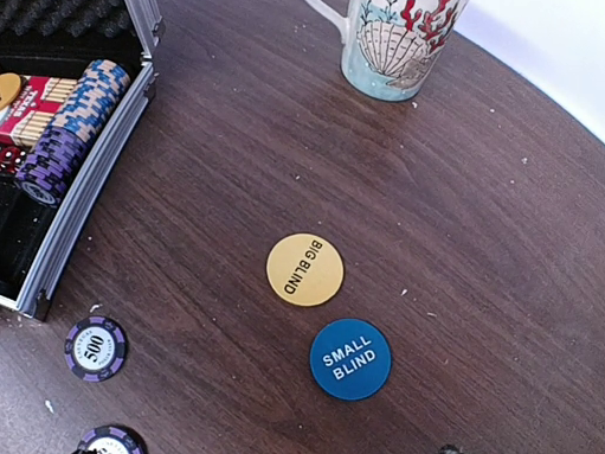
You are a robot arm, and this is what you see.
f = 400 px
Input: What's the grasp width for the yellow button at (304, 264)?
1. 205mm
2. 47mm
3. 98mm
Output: 2
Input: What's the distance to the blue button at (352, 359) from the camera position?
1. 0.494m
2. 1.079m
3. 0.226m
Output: 3
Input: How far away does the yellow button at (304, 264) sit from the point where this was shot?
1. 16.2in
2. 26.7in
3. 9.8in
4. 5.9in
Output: 3
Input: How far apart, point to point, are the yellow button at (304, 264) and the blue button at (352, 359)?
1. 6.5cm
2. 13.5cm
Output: 1
